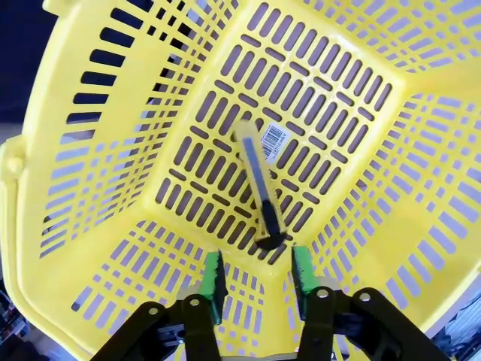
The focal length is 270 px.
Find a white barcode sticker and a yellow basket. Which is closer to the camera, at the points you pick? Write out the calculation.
White barcode sticker: pixel (276, 137), depth ≈ 26.8 cm
Yellow basket: pixel (124, 182), depth ≈ 23.4 cm
Depths: 23.4 < 26.8
Answer: yellow basket
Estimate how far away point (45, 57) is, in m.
0.090
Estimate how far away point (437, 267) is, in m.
0.131
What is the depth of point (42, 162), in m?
0.119
